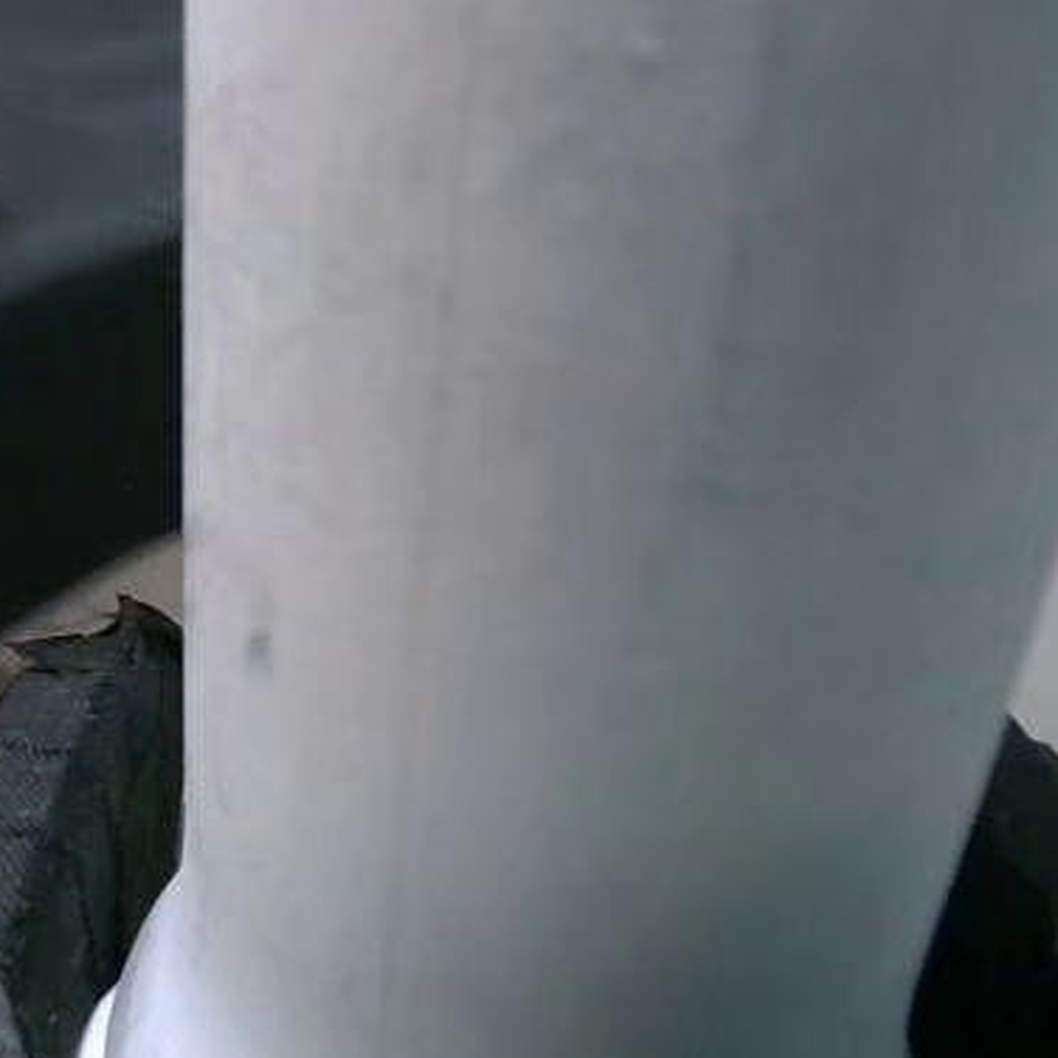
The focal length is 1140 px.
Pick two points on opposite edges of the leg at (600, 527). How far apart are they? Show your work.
Physical span ≈ 4.4 cm
Endpoints: (186, 499), (1054, 558)
Span in the image = √((1054 - 186)² + (558 - 499)²) = 870 px
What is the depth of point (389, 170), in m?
0.047
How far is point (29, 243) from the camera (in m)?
0.276
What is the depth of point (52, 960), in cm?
6.5
